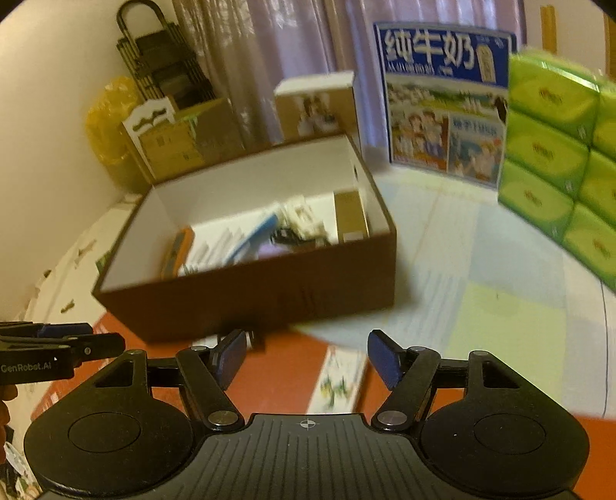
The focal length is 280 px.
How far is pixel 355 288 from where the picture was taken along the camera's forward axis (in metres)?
0.286

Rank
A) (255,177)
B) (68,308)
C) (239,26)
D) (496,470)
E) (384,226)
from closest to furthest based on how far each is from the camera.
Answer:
(496,470)
(384,226)
(255,177)
(68,308)
(239,26)

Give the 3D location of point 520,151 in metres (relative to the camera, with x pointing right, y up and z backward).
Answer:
(0.301, 0.163, -0.300)

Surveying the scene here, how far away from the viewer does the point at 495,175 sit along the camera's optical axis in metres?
0.397

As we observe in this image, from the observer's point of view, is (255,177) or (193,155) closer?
(255,177)

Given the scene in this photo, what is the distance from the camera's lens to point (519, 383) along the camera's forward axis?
6.0 cm

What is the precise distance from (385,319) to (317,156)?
26.8 centimetres

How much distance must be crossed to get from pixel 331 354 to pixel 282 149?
306mm

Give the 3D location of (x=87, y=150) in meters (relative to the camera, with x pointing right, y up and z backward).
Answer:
(-1.229, 0.651, -1.163)

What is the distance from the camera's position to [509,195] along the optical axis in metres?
0.362

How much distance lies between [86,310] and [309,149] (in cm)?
101.0

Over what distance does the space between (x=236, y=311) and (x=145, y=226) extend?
0.779ft

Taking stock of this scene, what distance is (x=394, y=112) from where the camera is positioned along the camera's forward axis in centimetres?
43.9

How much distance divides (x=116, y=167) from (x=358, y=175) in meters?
1.606

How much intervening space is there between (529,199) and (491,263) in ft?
0.428

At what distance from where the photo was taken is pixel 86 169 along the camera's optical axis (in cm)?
120.5

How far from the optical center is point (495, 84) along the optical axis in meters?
0.290

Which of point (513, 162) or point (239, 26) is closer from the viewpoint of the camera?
point (513, 162)

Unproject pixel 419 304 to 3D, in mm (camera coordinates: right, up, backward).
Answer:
(129, -44, -314)

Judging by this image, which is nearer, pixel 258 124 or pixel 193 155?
pixel 193 155

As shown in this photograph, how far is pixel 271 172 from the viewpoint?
1.456 feet

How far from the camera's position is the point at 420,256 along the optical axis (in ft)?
1.183

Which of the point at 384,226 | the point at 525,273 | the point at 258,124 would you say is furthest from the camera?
the point at 258,124
